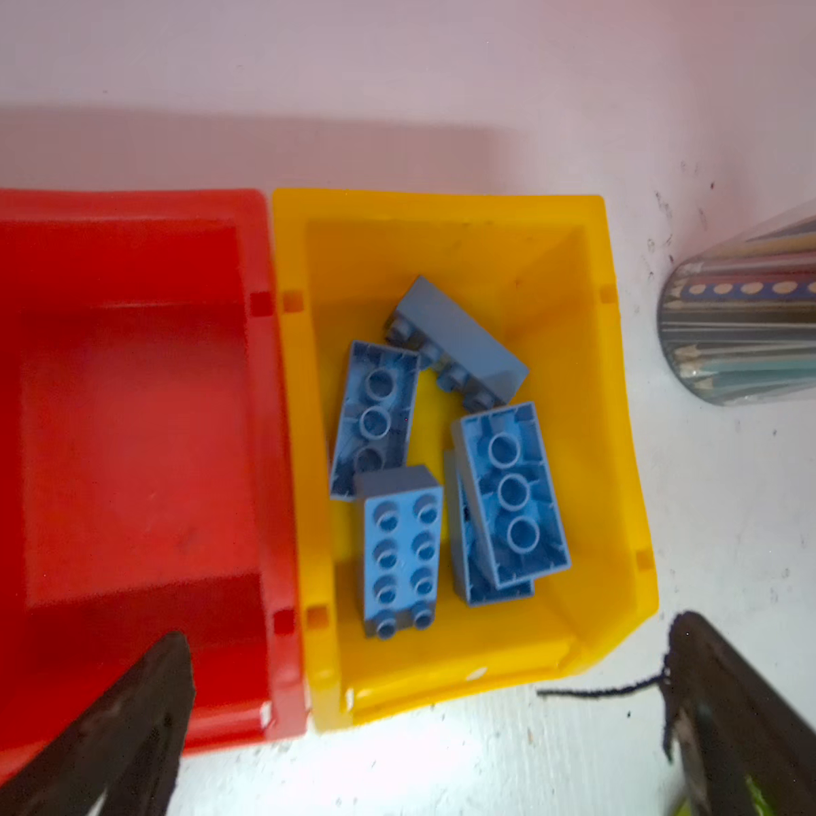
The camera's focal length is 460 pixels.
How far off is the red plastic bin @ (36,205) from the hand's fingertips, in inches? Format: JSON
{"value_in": 5.8}
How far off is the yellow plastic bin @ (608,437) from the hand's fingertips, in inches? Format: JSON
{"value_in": 4.4}
